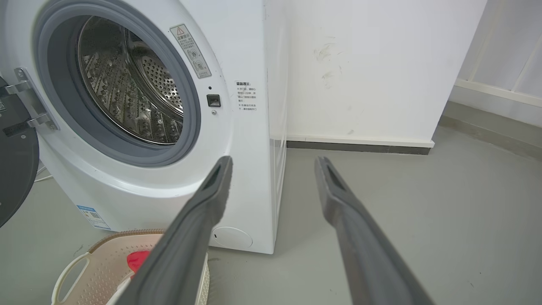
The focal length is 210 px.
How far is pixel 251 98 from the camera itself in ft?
1.091

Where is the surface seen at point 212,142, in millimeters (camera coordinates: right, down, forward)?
(-114, -14, 418)

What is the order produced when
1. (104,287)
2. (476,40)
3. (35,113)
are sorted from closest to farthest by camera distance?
(35,113)
(104,287)
(476,40)

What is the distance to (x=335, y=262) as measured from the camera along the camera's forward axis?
23.52 inches

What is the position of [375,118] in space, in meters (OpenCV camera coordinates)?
(0.480, -0.139, 0.938)

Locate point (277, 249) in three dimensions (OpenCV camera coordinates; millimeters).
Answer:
(25, 308, 636)

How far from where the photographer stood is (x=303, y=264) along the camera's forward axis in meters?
0.597

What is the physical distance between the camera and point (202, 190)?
8.6 cm

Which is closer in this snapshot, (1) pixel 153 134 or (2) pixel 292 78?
(1) pixel 153 134

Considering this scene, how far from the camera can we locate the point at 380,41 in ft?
2.534

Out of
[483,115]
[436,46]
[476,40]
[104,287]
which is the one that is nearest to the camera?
[104,287]

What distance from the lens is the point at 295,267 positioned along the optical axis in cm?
58.9

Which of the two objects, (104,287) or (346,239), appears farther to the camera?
(104,287)

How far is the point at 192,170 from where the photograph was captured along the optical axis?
0.472 m

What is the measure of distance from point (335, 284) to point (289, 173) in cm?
46.8

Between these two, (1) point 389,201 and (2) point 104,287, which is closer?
(2) point 104,287

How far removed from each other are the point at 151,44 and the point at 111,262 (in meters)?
0.553

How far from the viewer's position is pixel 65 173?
0.525 metres

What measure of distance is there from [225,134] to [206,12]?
0.196 meters

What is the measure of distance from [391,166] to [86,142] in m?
1.094

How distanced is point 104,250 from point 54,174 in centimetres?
24.8

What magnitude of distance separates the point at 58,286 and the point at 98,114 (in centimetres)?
38.9

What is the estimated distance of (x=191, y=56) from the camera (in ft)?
1.076
